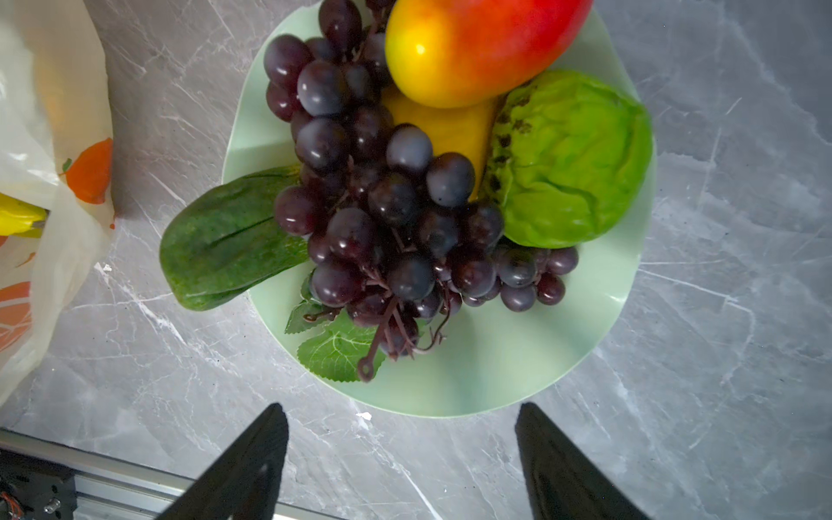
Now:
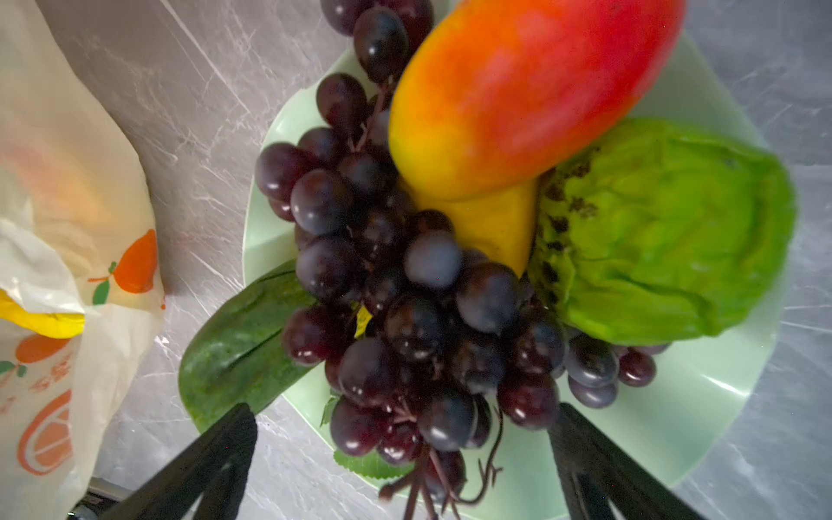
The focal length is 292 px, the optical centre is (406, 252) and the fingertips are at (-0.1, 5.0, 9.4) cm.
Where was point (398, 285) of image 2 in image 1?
[378, 173]
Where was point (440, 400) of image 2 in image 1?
[407, 263]
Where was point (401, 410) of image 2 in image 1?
[373, 275]
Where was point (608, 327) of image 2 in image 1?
[532, 226]
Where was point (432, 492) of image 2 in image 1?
[393, 344]
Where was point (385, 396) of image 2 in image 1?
[362, 255]
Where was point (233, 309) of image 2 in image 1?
[219, 195]
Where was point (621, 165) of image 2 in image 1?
[550, 97]
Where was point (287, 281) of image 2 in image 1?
[270, 182]
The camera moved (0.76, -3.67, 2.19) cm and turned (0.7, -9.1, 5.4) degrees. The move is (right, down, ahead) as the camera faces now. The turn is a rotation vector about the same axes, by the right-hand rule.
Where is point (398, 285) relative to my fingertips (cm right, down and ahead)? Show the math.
Same point in image 1: (378, 173)
Lens distortion: small
Without the rotation = (378, 173) rotated by (-0.7, 9.1, -5.4) degrees = (417, 178)
Shift in y = 178 - 285 = -107 px
Pixels from centre = 178 - 252 = -74 px
Depth = (focal length * move down - pixels from centre * move ahead) / shift = (292 * (-3.67) - (-74) * 2.19) / (-107) = (-1071.64 - (-162.06)) / (-107) = -909.58 / (-107) = 8.5 cm
Right of the camera = (x - centre x) * depth / focal length = (398 - 406) * 8.5 / 292 = -0.2 cm
Down from the camera = (y - centre y) * depth / focal length = (285 - 252) * 8.5 / 292 = 1.0 cm
Offset = (right, down, depth) - fingertips = (-0.2, 1.0, 8.5) - (-0.1, 5.0, 9.4) = (-0.1, -4.0, -0.9) cm
If I closed now, would that point be between the fingertips? no
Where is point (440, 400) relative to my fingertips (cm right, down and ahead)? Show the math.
Same point in image 1: (407, 263)
Lens distortion: small
Without the rotation = (407, 263) rotated by (-0.7, 9.1, -5.4) degrees = (455, 264)
Shift in y = 264 - 400 = -136 px
Pixels from centre = 264 - 252 = 12 px
Depth = (focal length * move down - pixels from centre * move ahead) / shift = (292 * (-3.67) - 12 * 2.19) / (-136) = (-1071.64 - 26.28) / (-136) = -1097.92 / (-136) = 8.1 cm
Right of the camera ~ 1.0 cm
Down from the camera ~ 3.8 cm
Offset = (right, down, depth) - fingertips = (1.0, 3.8, 8.1) - (-0.1, 5.0, 9.4) = (1.1, -1.2, -1.3) cm
If I closed now, would that point be between the fingertips? maybe
